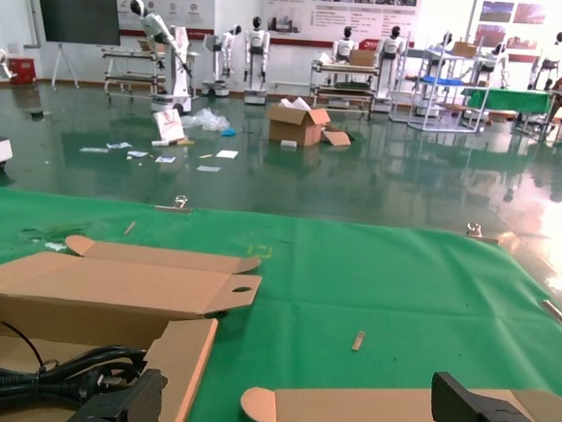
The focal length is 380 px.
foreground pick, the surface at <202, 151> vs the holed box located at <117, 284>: The holed box located at <117, 284>
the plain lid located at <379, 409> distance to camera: 0.35 m
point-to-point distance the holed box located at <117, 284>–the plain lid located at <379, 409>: 0.33 m
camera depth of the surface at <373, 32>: 5.46 m
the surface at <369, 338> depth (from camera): 0.45 m
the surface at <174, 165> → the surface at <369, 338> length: 3.12 m
